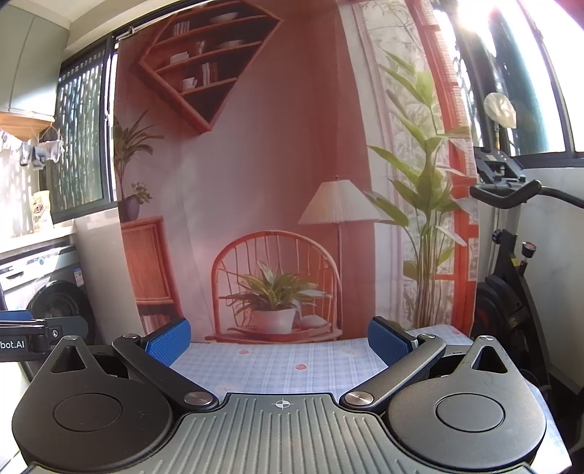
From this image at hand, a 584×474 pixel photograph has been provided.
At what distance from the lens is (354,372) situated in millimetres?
580

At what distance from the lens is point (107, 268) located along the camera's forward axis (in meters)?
1.336

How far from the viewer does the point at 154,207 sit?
32.53 inches

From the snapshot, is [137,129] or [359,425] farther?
[137,129]

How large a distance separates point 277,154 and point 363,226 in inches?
12.95

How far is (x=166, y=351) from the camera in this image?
0.099 m

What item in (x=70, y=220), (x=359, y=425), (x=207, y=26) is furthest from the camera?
(x=70, y=220)

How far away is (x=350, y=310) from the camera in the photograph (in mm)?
847

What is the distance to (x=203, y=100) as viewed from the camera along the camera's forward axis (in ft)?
2.423

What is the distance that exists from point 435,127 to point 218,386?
95.4 cm

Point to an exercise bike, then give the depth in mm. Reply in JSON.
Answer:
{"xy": [511, 262], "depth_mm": 675}

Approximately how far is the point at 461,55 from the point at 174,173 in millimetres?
1566

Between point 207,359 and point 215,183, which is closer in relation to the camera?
point 207,359

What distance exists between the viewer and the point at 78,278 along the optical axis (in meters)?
1.280

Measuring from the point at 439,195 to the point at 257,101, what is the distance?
62.5cm

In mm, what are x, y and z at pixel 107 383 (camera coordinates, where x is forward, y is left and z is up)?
(55, 45, -34)

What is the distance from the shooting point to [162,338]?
0.319ft

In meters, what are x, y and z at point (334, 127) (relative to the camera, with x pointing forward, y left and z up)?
(0.719, -0.160, 0.367)
